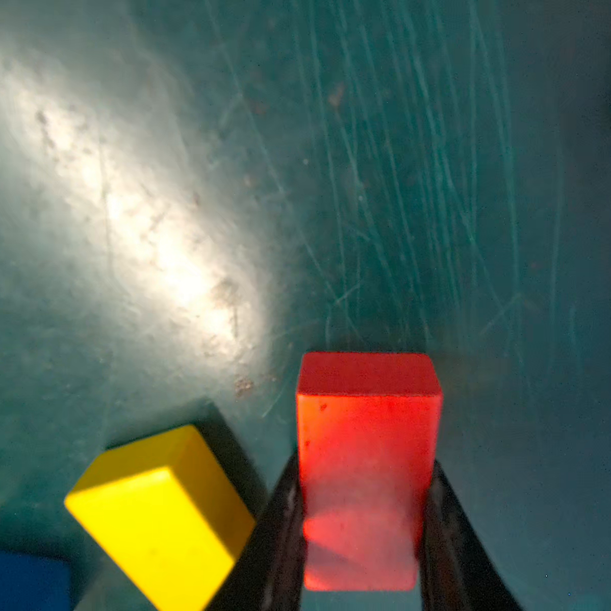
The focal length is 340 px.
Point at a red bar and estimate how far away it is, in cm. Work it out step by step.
Pixel: (370, 399)
Opposite edges: (300, 471), (431, 471)
Apparent span = 431 - 300 = 131 px
Actual span ≈ 2.8 cm
Distance from the camera = focal length · actual span / apparent span = 340 · 2.8 / 131 = 7.3 cm
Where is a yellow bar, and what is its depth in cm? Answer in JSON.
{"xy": [155, 501], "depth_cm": 8.2}
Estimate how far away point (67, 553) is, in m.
0.106
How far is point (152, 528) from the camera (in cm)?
8.5
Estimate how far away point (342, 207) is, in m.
0.070
